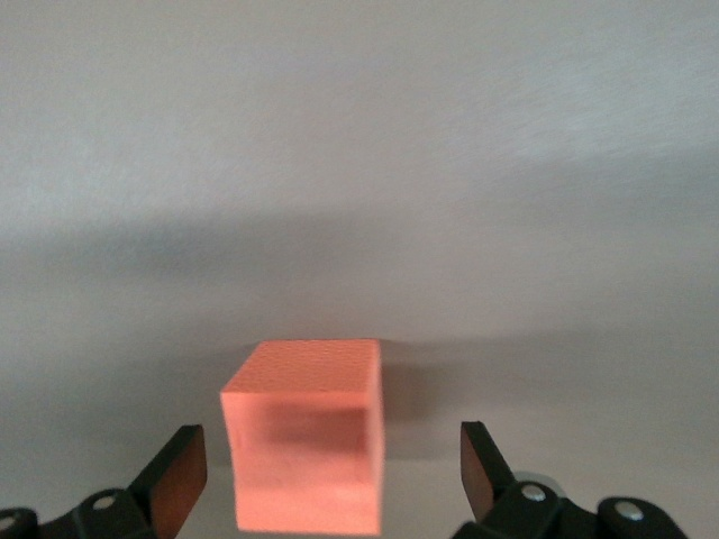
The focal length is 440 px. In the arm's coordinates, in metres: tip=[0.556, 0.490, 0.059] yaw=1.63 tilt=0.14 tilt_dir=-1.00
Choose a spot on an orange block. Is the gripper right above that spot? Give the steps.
Orange block: pixel (305, 432)
Going straight down, the gripper lands at: (333, 429)
Error right in the picture ≈ -0.009 m
Error up in the picture ≈ 0.003 m
Picture right, in the arm's axes = (cos(yaw), sin(yaw)) = (cos(1.63), sin(1.63)) = (-0.059, 0.998)
Picture up, in the arm's axes = (-sin(yaw), cos(yaw)) = (-0.998, -0.059)
Move = error right · picture right + error up · picture up = -0.009 · (-0.059, 0.998) + 0.003 · (-0.998, -0.059) = (-0.002, -0.009) m
New position = tip + move = (0.556, 0.490) + (-0.002, -0.009) = (0.554, 0.481) m
Length of the move = √((-0.002)² + (-0.009)²) = 0.009 m
Lined up (within 0.02 m)? 0.009 < 0.02, so yes
